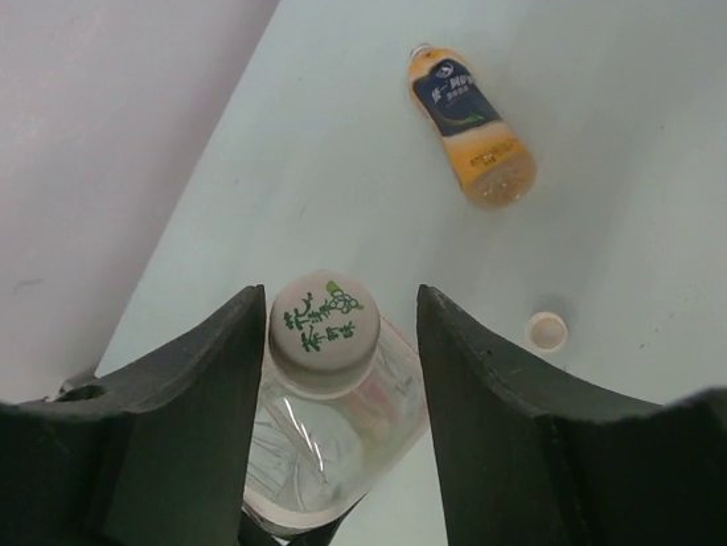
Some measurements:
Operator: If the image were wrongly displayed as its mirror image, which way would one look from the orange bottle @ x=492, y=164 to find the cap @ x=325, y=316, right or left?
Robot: Right.
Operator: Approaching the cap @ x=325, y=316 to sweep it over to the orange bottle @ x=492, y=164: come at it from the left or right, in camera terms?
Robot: Left.
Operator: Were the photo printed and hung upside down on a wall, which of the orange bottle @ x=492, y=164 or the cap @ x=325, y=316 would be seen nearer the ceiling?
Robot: The cap.
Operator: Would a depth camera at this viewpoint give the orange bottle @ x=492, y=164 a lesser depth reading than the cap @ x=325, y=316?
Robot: No.
